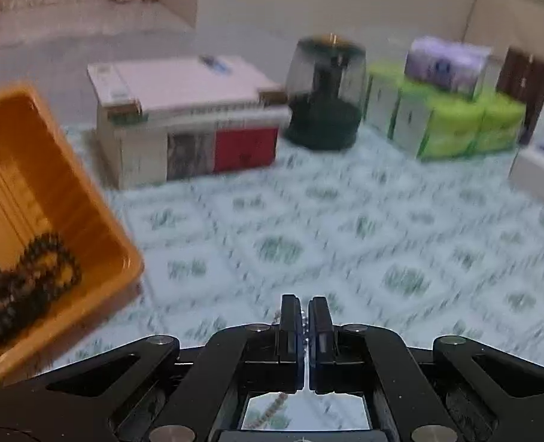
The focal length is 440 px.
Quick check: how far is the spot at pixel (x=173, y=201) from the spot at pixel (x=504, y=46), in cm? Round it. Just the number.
171
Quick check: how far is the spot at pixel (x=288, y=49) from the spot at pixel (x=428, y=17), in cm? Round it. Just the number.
87
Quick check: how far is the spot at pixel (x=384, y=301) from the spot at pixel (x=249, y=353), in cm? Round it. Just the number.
35
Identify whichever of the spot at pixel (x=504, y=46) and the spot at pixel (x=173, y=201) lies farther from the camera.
spot at pixel (x=504, y=46)
